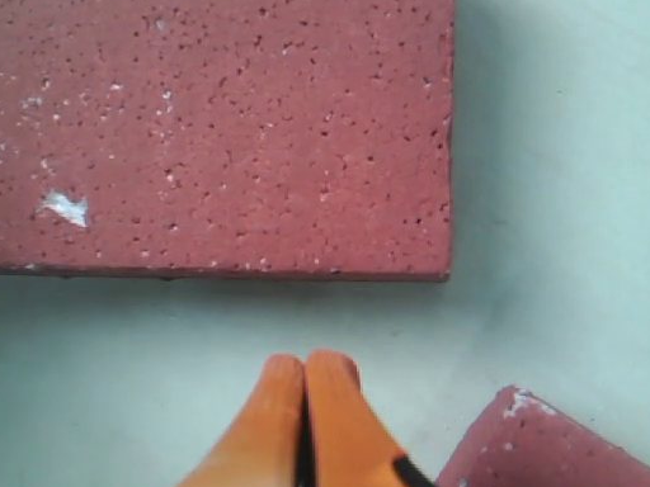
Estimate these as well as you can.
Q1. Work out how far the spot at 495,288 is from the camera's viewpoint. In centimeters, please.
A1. approx. 22.0 centimeters

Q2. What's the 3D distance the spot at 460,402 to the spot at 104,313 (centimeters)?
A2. approx. 13.9 centimeters

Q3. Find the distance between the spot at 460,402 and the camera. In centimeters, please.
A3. approx. 21.7 centimeters

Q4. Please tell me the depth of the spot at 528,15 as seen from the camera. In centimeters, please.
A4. approx. 23.0 centimeters

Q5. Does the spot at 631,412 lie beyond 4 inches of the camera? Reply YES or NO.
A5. YES

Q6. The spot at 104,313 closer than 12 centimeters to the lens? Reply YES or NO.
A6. NO

